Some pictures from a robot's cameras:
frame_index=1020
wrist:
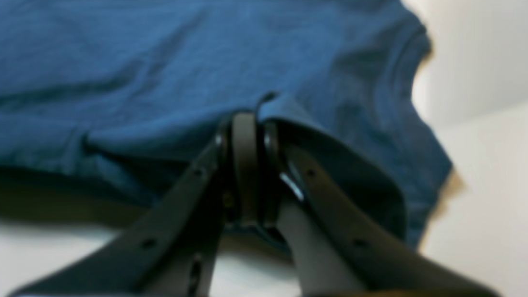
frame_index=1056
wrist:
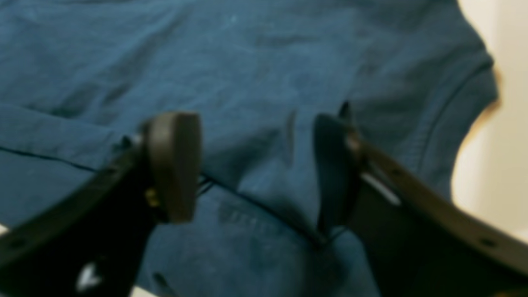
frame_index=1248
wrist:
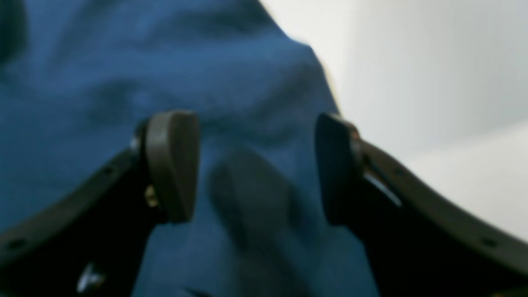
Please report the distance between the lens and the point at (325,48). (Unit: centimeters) About 14.9cm from the camera.
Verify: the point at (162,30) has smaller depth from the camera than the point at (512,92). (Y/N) N
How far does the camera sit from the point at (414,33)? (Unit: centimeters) That's 14.5cm.
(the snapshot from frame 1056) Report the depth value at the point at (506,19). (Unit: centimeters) It's about 19.1cm away.
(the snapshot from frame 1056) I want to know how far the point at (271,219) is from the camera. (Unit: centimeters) Looks like 17.0cm.
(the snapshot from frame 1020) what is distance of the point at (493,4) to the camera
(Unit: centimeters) Around 28.0cm.
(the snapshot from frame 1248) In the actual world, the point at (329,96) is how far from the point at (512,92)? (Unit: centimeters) Estimated: 9.0cm.
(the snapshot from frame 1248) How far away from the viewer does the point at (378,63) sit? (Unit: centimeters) Roughly 14.4cm.
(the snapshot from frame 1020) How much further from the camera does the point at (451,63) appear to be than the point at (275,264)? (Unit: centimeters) Roughly 6.1cm farther from the camera.
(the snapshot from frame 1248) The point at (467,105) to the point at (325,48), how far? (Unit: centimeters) Around 7.8cm, point to point.
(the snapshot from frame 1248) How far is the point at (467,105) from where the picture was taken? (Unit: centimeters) 13.6cm.
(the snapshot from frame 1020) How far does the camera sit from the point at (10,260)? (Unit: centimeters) Around 20.7cm.
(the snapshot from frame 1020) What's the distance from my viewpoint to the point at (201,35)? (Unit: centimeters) Approximately 29.4cm.
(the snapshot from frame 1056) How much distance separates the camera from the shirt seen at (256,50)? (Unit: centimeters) Maybe 22.4cm.
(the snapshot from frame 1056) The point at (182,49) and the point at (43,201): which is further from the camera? the point at (182,49)
